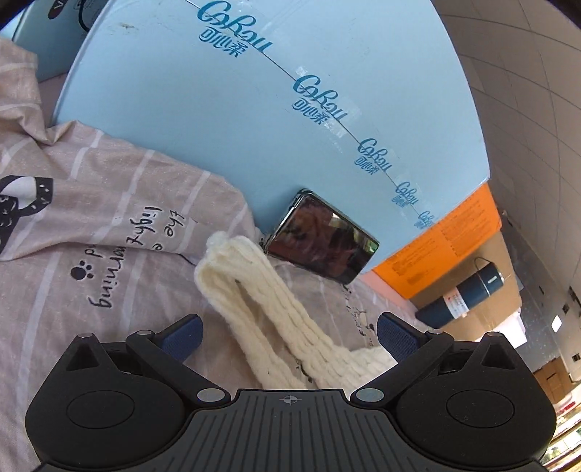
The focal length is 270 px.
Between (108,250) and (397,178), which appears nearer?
(108,250)

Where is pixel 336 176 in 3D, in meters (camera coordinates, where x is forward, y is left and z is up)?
(0.240, -0.040, 0.067)

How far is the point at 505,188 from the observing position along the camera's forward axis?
11.768ft

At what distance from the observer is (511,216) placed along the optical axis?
4.023 m

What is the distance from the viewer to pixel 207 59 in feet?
0.432

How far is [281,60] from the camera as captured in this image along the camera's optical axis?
146 millimetres

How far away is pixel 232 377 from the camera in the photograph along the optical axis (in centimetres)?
13.5

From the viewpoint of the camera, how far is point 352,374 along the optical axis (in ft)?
0.677

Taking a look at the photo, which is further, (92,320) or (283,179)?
(283,179)

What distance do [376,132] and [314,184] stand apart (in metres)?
0.074

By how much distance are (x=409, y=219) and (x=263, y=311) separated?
251 mm

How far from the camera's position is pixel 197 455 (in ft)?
0.122

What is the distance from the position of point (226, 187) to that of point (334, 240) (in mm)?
138

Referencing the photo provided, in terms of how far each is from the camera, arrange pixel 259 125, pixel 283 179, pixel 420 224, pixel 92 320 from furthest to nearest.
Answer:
pixel 420 224 > pixel 283 179 > pixel 259 125 > pixel 92 320

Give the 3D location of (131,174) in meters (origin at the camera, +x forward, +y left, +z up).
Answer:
(0.148, 0.104, 0.049)

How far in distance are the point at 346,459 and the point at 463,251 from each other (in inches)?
21.93

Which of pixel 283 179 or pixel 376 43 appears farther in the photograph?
pixel 283 179

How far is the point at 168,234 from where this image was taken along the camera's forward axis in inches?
5.37

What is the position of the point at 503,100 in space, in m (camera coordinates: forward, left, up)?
(2.016, -2.375, 1.690)

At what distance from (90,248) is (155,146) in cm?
9.2

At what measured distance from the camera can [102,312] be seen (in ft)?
0.334

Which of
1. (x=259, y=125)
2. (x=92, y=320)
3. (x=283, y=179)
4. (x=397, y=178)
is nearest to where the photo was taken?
(x=92, y=320)

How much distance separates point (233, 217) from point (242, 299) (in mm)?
77
